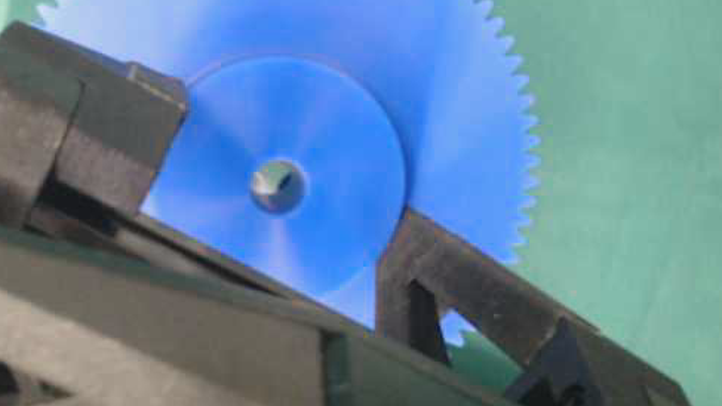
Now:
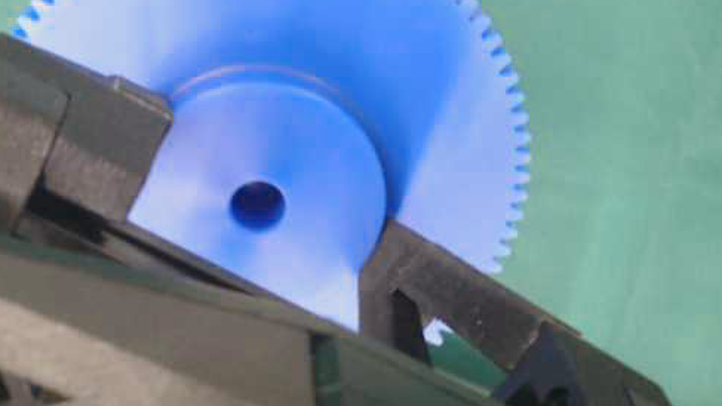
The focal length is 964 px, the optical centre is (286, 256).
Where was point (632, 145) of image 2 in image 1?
[657, 163]
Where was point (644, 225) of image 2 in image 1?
[666, 240]
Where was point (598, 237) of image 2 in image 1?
[622, 251]
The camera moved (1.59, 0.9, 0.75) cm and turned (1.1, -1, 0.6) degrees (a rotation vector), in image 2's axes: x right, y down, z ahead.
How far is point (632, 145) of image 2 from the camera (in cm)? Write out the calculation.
Same point in image 1: (657, 163)
Lens distortion: small
Corrected for the turn = (657, 163) rotated by (-1.1, 1, -0.6) degrees = (675, 177)
Parallax in x = 675 - 632 = 43 px
Pixels from centre = 675 - 286 = 389 px
Depth = (focal length × move right - pixels from centre × move ahead) / parallax = (964 × 1.59 - 389 × 0.75) / 43 = (1532.76 - 291.75) / 43 = 1241.01 / 43 = 28.9 cm
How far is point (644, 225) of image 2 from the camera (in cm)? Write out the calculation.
Same point in image 1: (666, 240)
Lens distortion: small
Corrected for the turn = (666, 240) rotated by (-1.1, 1, -0.6) degrees = (685, 254)
Parallax in x = 685 - 644 = 41 px
Pixels from centre = 685 - 286 = 399 px
Depth = (focal length × move right - pixels from centre × move ahead) / parallax = (964 × 1.59 - 399 × 0.75) / 41 = (1532.76 - 299.25) / 41 = 1233.51 / 41 = 30.1 cm
